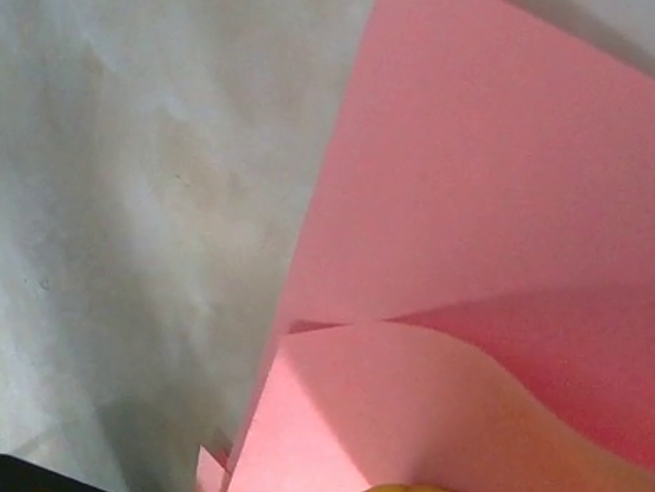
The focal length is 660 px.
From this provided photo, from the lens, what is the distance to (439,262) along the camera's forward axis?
0.082 m

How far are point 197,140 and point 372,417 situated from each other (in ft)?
0.199

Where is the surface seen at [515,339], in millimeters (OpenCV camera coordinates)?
(22, 11, 75)

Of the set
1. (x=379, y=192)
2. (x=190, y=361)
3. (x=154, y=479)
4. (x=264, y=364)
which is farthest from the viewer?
(x=154, y=479)

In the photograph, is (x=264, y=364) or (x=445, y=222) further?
(x=264, y=364)

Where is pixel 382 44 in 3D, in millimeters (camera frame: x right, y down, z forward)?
(7, -26, 85)

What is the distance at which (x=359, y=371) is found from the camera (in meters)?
0.095

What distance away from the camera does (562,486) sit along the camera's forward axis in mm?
72

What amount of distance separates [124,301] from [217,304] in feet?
0.135

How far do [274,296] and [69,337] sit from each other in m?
0.101

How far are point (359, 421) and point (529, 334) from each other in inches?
1.32

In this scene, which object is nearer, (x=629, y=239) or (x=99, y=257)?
(x=629, y=239)

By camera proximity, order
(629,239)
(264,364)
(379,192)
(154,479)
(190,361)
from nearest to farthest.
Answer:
(629,239), (379,192), (264,364), (190,361), (154,479)

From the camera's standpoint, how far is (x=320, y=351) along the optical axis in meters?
0.101

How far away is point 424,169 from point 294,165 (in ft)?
0.089

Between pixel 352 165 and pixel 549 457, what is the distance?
0.046m

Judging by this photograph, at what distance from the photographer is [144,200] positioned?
0.467 feet

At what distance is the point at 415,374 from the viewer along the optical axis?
0.285 ft

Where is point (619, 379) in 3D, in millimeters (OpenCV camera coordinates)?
(31, 14, 66)

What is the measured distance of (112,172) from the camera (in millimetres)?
152

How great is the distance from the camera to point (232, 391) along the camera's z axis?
0.127 meters

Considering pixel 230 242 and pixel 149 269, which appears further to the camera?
pixel 149 269

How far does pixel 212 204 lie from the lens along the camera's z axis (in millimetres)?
123
